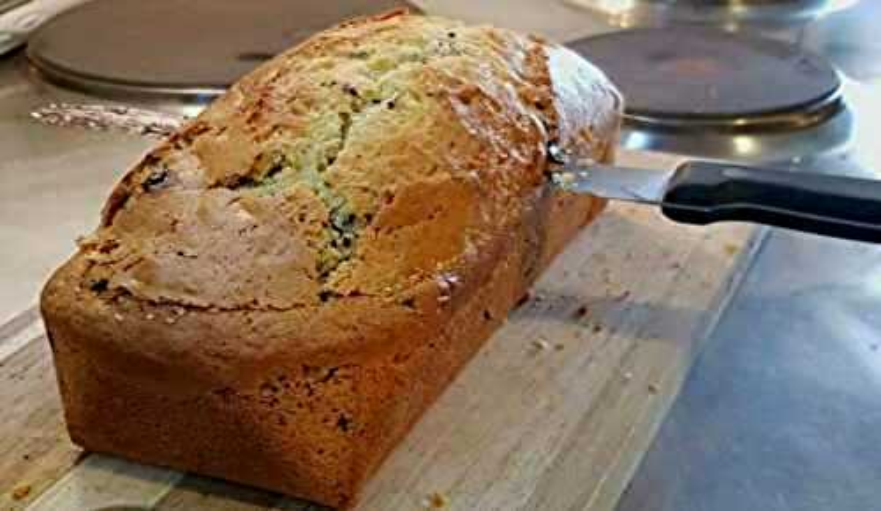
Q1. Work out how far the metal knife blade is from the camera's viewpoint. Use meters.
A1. roughly 0.969 metres

